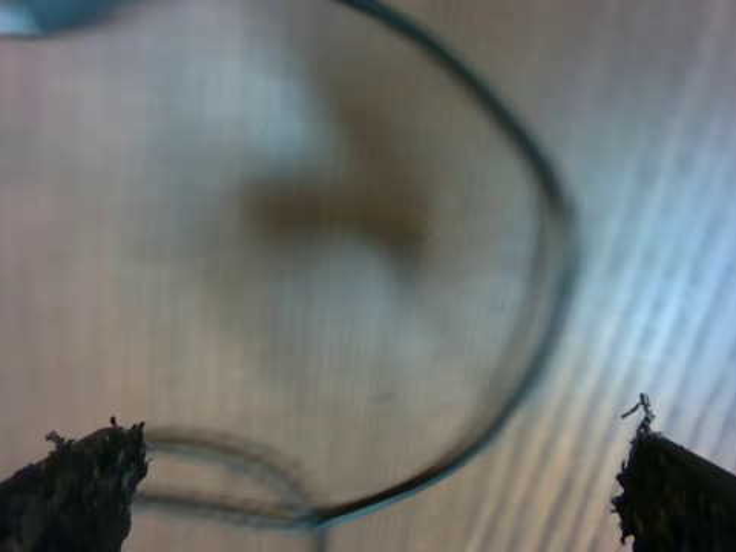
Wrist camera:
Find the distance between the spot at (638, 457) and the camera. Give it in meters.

~0.091 m

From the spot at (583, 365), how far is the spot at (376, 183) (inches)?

~3.5 in

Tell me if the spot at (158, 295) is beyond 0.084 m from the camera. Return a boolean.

true

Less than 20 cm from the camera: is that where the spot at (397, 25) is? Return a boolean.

true

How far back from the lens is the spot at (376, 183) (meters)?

~0.138 m

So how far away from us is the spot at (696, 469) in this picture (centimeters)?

~7.5 cm

